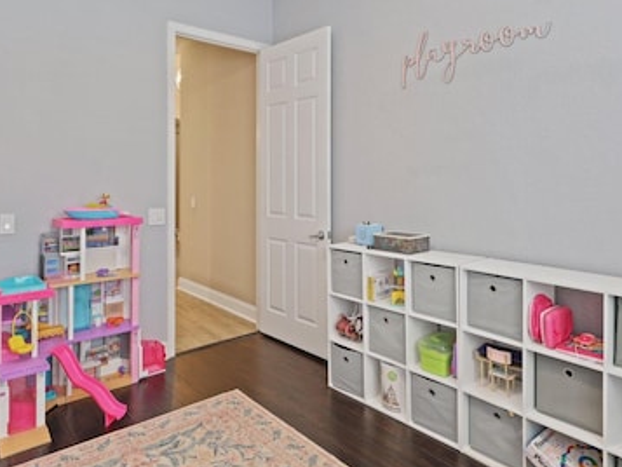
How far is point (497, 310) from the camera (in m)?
2.125
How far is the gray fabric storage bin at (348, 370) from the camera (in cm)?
282.8
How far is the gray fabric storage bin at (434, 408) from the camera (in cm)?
235.2
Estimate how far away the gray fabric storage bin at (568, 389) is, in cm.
190.3
